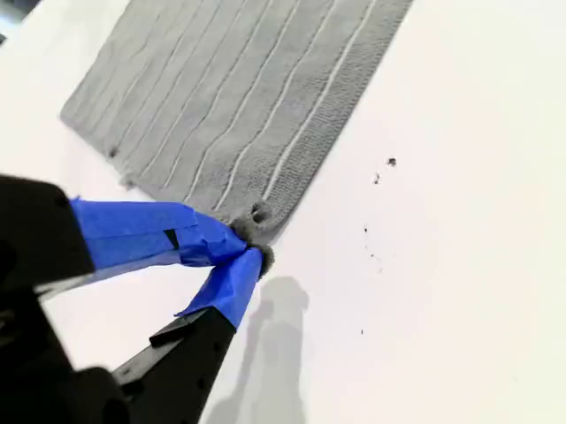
(1) Is the surface at [80, 55] further back in the scene than the surface at [340, 167]?
A) Yes
B) No
Solution: A
(2) I need the actual distance from the surface at [69, 24] to the surface at [340, 167], not the on-screen one.
A) 26.1 in
B) 18.3 in
C) 37.1 in
Solution: B
(3) What depth would a depth sensor at the camera report for the surface at [29, 42]?
A) 70.5 in
B) 39.5 in
C) 125.7 in
D) 22.1 in
Solution: D
(4) Determine whether the surface at [36, 97] is located at a distance greater than 8 in from the camera.
A) Yes
B) No
Solution: A
(5) Work out how far the surface at [224, 118] is from the camera's viewpoint.
A) 18.8 in
B) 4.1 in
C) 1.9 in
D) 8.7 in
Solution: D
(6) What depth does the camera see the surface at [331, 111] at?
A) 23.9 in
B) 7.1 in
C) 13.0 in
D) 43.9 in
Solution: B
